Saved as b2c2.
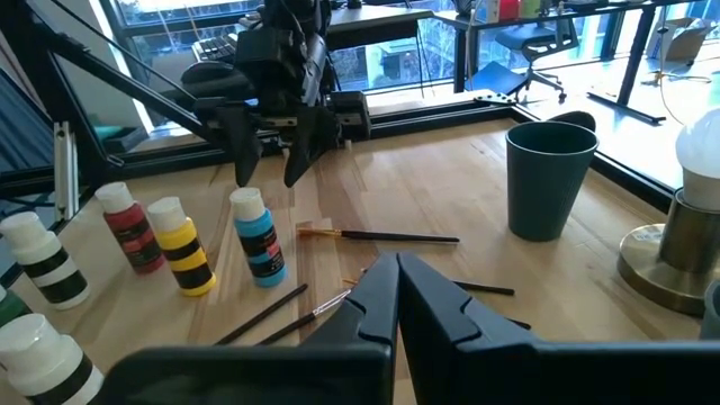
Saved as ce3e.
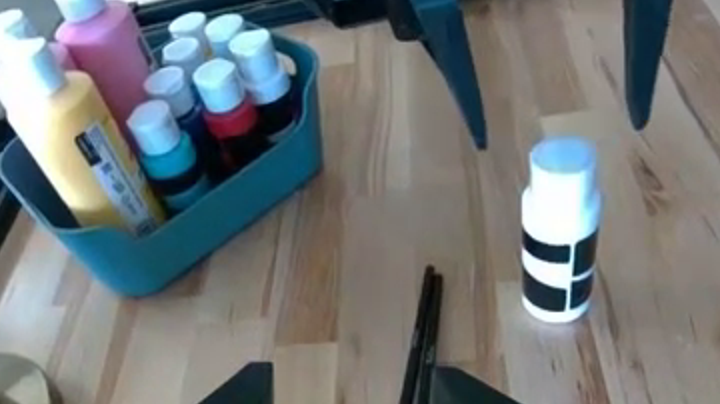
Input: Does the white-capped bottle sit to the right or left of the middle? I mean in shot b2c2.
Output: left
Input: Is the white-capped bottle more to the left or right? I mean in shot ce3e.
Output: right
